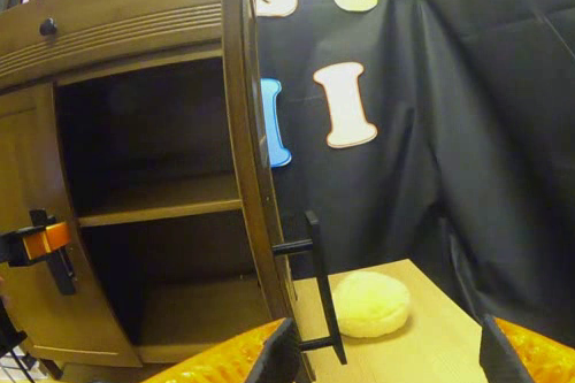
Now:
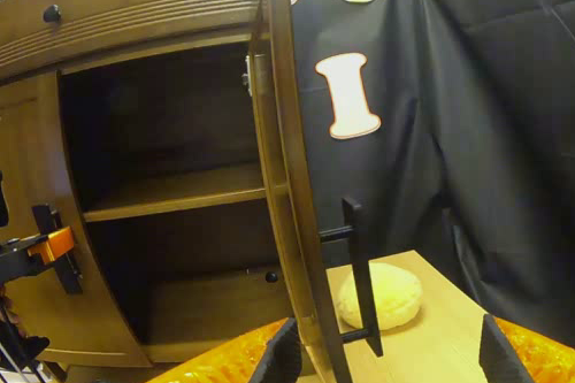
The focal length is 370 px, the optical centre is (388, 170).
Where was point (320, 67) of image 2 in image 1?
[317, 76]
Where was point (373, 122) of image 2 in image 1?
[370, 131]
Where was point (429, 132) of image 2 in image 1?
[426, 142]
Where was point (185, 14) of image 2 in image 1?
[175, 28]
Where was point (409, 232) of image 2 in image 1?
[405, 241]
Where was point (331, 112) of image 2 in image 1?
[328, 121]
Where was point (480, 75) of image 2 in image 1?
[475, 84]
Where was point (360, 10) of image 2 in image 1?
[358, 19]
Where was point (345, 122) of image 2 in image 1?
[342, 131]
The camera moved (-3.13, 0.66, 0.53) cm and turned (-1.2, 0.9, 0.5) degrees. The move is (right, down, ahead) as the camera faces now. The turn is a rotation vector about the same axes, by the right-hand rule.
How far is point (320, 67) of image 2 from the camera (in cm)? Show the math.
Same point in image 1: (317, 76)
Lens distortion: too large to triangulate
Depth ≈ 118.4 cm
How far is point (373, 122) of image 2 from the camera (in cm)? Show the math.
Same point in image 1: (370, 131)
Lens distortion: too large to triangulate
Depth ≈ 126.7 cm
